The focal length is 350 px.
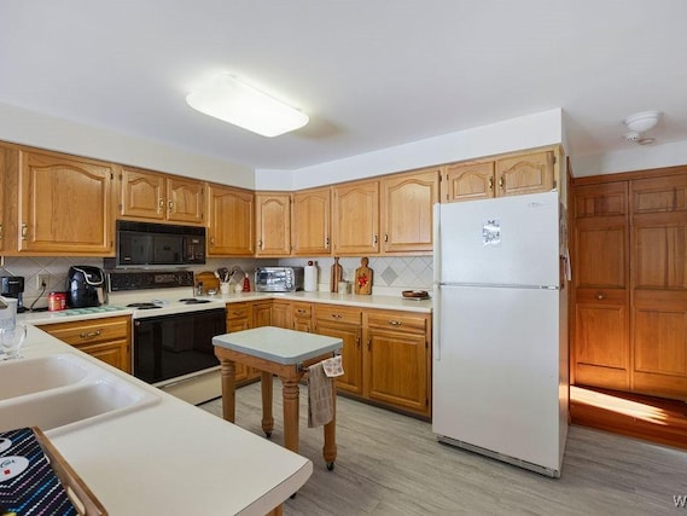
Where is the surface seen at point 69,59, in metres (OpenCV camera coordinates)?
(-1.41, -1.02, 1.85)

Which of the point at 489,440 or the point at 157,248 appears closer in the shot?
the point at 489,440

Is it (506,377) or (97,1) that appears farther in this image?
(506,377)

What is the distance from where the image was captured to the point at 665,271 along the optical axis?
2958 mm

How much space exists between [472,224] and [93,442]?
6.70 ft

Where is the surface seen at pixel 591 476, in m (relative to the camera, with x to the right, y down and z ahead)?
(1.44, 1.27, 1.95)

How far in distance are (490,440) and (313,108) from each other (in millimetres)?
2425

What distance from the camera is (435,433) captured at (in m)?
2.34

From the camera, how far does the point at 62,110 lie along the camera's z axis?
2.46 meters

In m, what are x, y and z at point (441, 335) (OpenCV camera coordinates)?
(0.66, 0.52, 2.29)

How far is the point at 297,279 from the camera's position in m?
3.93

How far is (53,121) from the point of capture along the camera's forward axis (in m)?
2.53

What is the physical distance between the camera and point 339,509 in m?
1.75

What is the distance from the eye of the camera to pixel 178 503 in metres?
0.56

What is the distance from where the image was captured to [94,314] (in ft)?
8.02

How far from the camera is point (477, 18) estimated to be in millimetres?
1476

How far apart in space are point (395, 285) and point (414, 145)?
4.48ft

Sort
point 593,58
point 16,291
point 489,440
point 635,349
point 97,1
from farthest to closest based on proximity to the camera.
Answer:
point 635,349, point 16,291, point 489,440, point 593,58, point 97,1

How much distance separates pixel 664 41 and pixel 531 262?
1.21 metres

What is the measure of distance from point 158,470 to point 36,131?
2.82m

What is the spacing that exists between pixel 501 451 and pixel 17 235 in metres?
3.43

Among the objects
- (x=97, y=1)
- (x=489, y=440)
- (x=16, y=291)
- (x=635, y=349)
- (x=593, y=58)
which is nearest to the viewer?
(x=97, y=1)

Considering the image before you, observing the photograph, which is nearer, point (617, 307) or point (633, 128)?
point (633, 128)
